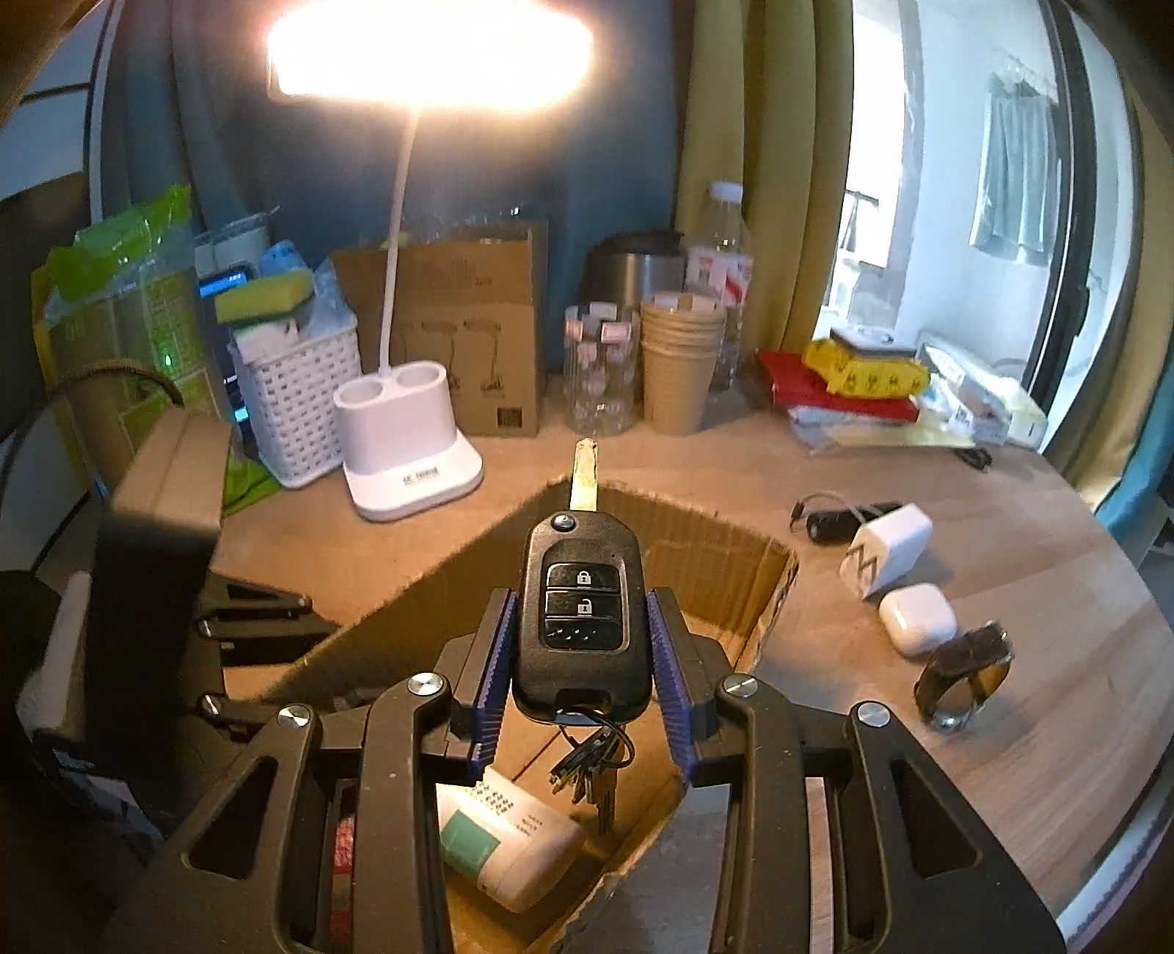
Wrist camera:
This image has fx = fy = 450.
Operator: With the gripper fingers opening to 0.63 inches, is the black flip car key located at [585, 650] narrow enough to fit between them?
1. Yes
2. No
Robot: 2
Operator: On the image's horizontal axis, does the white charger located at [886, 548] fall left or right of the black flip car key?
1. right
2. left
Robot: 1
Operator: The black flip car key doesn't move, so does the white charger have to travel farther from the camera or closer to the camera to get to it?
1. farther
2. closer
Robot: 2
